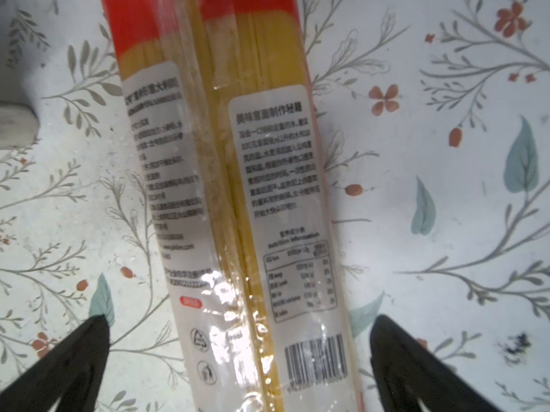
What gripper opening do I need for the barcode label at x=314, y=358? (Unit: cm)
2.6
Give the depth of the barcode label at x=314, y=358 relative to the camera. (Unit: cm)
11.7
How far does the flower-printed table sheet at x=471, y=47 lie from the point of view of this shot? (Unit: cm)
11.8
